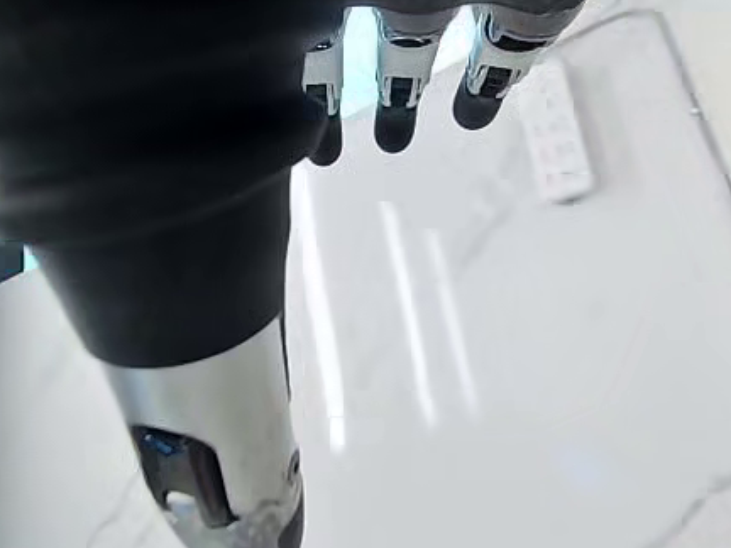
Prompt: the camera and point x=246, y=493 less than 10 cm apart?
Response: yes

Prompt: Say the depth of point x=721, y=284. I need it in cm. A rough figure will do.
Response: 57 cm

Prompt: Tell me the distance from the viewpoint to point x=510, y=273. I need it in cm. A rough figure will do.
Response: 66 cm

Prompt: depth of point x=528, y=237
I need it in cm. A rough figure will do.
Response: 66 cm

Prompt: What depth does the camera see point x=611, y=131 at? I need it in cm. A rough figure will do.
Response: 63 cm

